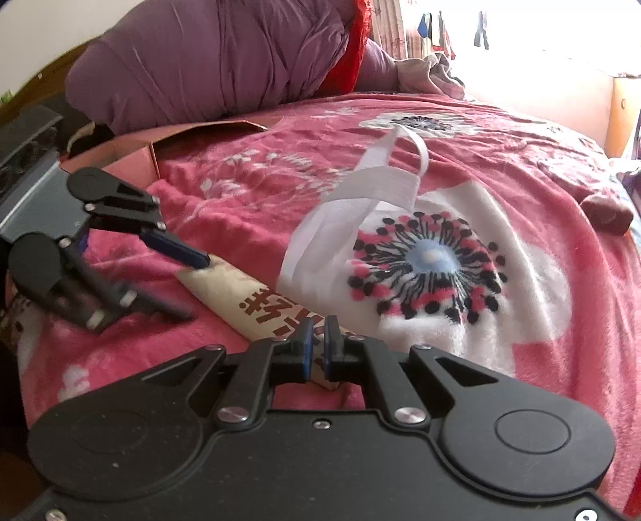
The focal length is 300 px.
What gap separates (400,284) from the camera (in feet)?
0.589

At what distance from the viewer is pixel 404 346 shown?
13.9 cm

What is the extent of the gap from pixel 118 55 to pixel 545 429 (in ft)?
2.631

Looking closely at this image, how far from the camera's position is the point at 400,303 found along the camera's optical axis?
16.7 cm

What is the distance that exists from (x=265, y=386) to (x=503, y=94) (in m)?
3.396

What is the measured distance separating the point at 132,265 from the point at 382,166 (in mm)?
218

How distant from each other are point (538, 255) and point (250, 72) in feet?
2.376

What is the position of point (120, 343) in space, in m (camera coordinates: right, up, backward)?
(-0.135, -0.057, -0.161)

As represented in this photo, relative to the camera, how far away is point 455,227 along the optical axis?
8.66 inches

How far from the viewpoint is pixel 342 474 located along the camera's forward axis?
4.0cm

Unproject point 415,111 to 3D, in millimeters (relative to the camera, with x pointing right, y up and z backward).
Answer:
(216, 340, -607)

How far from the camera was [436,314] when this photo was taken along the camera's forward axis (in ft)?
0.504

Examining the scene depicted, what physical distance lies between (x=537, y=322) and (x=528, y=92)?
10.836ft

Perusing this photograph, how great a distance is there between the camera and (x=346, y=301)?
176mm

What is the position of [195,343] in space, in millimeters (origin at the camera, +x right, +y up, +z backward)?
(-76, -51, -163)

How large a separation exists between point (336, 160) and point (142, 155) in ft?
0.910

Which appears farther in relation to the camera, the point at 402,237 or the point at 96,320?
the point at 402,237

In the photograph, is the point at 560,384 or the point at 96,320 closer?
the point at 560,384

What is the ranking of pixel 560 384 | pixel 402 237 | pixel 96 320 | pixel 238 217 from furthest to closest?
pixel 238 217
pixel 402 237
pixel 96 320
pixel 560 384

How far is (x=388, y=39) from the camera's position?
5.857 feet

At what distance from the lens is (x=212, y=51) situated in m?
0.546

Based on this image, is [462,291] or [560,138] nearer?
[462,291]

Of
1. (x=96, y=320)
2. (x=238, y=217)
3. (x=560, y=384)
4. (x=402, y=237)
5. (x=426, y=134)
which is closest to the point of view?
(x=560, y=384)
